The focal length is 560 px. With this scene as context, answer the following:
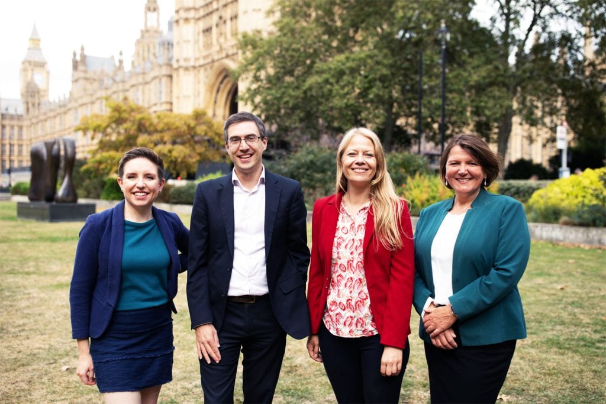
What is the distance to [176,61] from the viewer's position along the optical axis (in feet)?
166

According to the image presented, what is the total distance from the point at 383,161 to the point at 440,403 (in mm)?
1256

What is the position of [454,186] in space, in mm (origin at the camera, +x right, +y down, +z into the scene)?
(773, -79, 2852)

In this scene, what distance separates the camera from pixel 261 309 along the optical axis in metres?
2.92

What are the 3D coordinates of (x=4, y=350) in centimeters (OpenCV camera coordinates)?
(-280, 139, 524)

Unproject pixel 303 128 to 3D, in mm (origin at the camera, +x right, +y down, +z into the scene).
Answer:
(16, -3957, 30094)

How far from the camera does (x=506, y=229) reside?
2.65m

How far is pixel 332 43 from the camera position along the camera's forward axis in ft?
95.1

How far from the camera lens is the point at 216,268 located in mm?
2891

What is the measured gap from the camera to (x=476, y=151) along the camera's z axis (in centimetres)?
279

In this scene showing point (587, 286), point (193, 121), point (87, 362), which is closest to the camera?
point (87, 362)

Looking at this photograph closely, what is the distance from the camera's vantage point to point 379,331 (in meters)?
2.76

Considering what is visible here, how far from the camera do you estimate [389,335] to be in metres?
2.69

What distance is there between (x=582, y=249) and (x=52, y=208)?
1657 cm

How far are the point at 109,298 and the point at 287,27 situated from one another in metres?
25.9

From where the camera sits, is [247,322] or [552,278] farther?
[552,278]

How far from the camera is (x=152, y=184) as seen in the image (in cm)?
289

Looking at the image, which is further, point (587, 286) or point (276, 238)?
point (587, 286)

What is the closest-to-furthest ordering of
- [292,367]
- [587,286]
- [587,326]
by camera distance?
1. [292,367]
2. [587,326]
3. [587,286]

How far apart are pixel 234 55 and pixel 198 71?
22.4 ft

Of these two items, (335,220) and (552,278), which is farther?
(552,278)

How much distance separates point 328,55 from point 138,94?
44.5 meters

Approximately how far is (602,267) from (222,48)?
4003 cm
